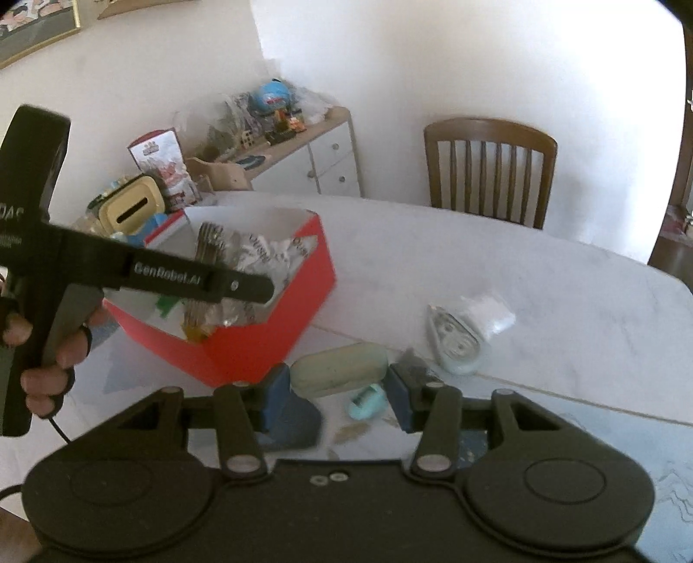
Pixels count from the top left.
Operator: camera distance: the wooden chair @ <489, 169> less than the marble table @ <541, 277>? (Y/N)
Robot: N
Operator: Check whether the correction tape dispenser @ <455, 346> lies at a greater depth than the pale green oblong case @ <340, 368>. (Y/N)
Robot: Y
Operator: delta depth pixel <186, 140> vs pixel <244, 275>? A rough figure will do.
Robot: approximately 64 cm
Operator: Taking 37 cm as the threshold, is pixel <481, 53> beyond it from the camera? (Y/N)
Robot: Y
Operator: If I'm looking through this camera, how far away is pixel <90, 142>? A rough figure will do.
Robot: approximately 62 cm
Operator: Tell me how far into the scene pixel <247, 441> sits, measured from the camera. A rough figure will do.
Robot: approximately 6 cm
Operator: Less than 50 cm from the camera: is that where pixel <197, 377> is? (Y/N)
Robot: Y
Operator: What is the distance between the camera and pixel <578, 202>? A rough figure will do.
Robot: approximately 90 cm
